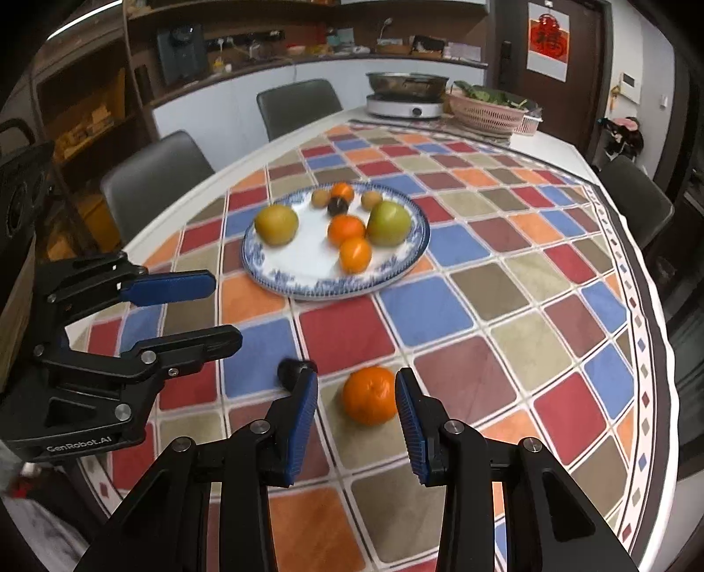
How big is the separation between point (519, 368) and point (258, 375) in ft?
0.72

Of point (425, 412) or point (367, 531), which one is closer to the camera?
point (425, 412)

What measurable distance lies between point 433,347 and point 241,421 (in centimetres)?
16.6

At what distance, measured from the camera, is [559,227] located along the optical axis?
32.0cm

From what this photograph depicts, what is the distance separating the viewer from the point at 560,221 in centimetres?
32.9

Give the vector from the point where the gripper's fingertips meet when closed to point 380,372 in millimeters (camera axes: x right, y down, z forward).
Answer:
(15, 8, 43)

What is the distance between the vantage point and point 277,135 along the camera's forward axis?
0.77 m

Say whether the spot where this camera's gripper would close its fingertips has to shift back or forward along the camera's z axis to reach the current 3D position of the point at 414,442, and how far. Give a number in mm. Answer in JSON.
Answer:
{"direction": "back", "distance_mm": 47}

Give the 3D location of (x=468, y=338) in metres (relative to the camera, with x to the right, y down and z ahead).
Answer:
(0.097, 0.030, 0.218)

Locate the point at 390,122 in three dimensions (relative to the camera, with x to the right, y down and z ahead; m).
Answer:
(0.098, -0.518, 0.652)

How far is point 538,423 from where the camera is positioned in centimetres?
16.4

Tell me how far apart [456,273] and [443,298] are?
0.04 m

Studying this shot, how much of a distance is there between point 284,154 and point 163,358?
1.843ft

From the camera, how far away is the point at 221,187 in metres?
0.45

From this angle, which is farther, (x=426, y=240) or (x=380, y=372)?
(x=426, y=240)

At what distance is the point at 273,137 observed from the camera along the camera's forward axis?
2.496 ft

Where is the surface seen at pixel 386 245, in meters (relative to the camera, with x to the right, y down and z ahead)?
(0.031, -0.061, 0.278)

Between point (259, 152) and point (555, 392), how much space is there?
0.72 metres

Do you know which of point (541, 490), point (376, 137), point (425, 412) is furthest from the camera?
point (376, 137)

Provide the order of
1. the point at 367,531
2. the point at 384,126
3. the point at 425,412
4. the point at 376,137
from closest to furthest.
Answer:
1. the point at 425,412
2. the point at 367,531
3. the point at 376,137
4. the point at 384,126

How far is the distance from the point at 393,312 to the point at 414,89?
0.71 meters

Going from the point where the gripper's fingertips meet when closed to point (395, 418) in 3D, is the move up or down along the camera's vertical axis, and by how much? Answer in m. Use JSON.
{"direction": "down", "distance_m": 0.046}

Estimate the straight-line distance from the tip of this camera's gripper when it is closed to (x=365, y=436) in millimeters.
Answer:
74

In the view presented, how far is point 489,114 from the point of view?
0.51 meters

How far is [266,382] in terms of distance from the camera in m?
0.20

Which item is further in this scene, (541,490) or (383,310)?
(383,310)

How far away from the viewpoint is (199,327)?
243mm
